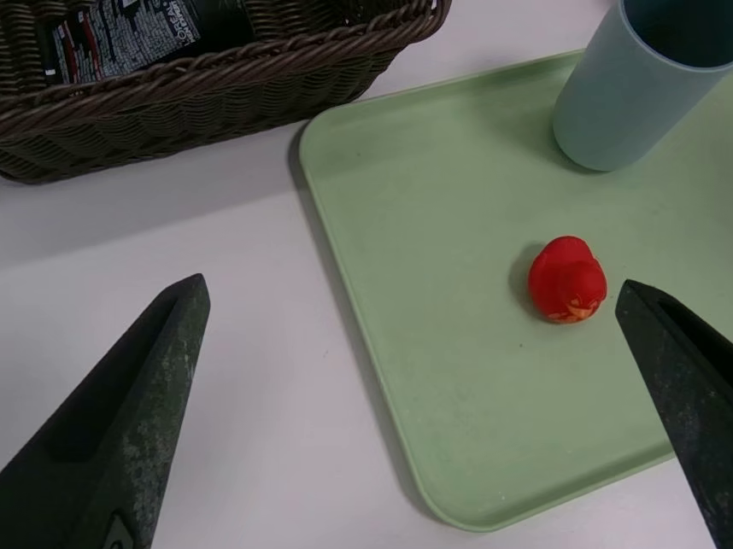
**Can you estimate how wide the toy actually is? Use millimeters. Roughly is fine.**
42 millimetres

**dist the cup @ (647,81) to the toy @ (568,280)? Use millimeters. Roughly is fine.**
108 millimetres

